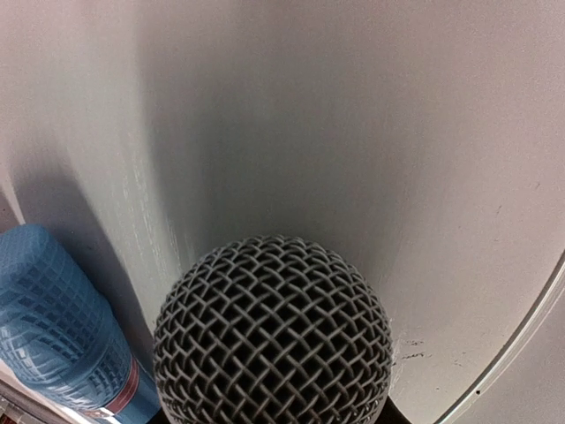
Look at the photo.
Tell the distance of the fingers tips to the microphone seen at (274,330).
My estimate: 58 mm.

